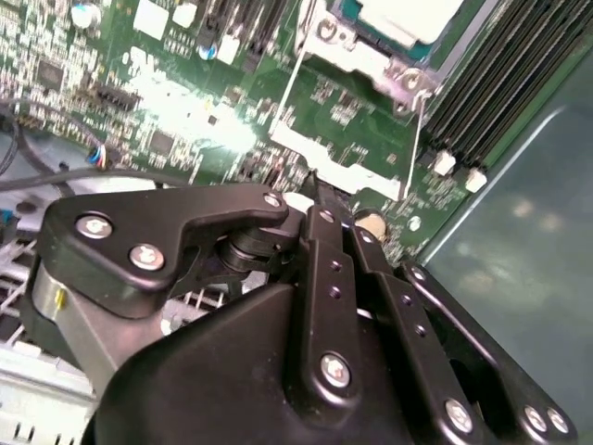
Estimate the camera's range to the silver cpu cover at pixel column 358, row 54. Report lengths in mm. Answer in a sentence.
In camera coordinates, the silver cpu cover at pixel column 358, row 54 has a depth of 166 millimetres.
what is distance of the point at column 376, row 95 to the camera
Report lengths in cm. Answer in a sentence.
The camera is separated from the point at column 376, row 95 by 18.0 centimetres.
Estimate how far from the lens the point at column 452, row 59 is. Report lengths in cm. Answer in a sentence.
From the viewpoint of this photo, the point at column 452, row 59 is 17.0 centimetres away.
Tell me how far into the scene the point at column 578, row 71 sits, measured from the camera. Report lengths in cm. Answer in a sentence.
Looking through the camera, the point at column 578, row 71 is about 17.2 centimetres away.
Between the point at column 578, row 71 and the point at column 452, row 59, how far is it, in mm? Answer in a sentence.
The point at column 452, row 59 and the point at column 578, row 71 sit about 61 millimetres from each other.
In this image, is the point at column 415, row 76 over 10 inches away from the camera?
no
